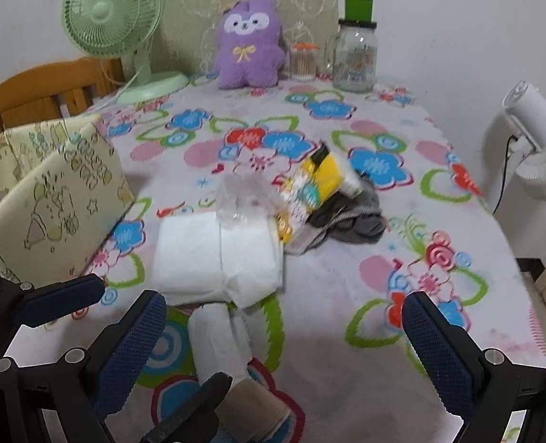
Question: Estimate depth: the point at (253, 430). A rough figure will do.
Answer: 12 cm.

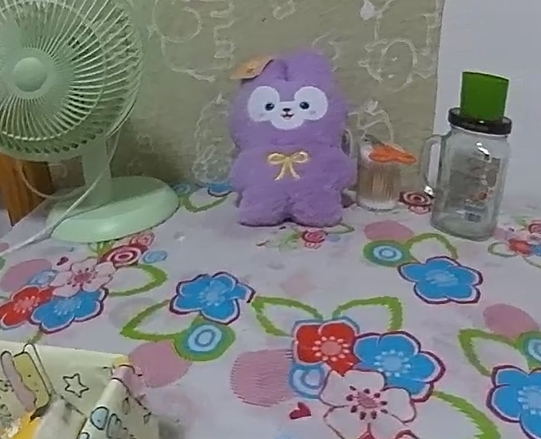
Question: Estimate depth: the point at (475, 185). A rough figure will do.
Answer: 53 cm.

